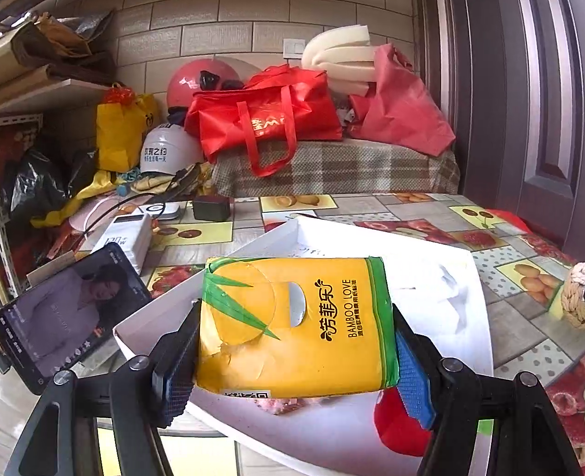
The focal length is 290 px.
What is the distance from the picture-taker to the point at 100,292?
8.41 inches

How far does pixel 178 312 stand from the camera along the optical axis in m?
0.229

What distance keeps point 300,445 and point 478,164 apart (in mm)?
950

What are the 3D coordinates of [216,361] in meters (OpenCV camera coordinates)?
(-0.025, 0.041, 0.086)

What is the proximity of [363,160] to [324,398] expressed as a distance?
0.684m

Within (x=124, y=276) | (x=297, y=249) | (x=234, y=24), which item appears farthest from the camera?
(x=234, y=24)

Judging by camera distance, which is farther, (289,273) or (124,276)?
(124,276)

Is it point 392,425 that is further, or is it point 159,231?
point 159,231

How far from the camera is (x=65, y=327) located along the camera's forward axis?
0.558ft

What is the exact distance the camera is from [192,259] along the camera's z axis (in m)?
0.371

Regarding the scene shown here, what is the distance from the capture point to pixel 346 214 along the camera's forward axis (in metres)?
0.554

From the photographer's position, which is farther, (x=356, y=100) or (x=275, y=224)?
(x=356, y=100)

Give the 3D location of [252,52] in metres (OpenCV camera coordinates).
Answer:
(-0.151, -0.688, 0.894)

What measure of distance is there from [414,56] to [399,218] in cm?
90.1

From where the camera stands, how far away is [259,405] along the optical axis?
16.6cm

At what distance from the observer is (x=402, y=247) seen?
34.9 cm

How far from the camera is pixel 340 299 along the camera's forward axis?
3.92 inches

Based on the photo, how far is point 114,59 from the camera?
798 millimetres

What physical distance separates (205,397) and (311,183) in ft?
2.157

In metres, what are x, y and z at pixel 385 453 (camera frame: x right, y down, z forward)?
(0.056, 0.131, 0.130)

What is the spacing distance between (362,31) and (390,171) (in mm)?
435

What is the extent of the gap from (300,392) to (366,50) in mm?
880

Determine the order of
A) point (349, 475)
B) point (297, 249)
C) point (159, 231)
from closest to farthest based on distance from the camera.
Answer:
1. point (349, 475)
2. point (297, 249)
3. point (159, 231)
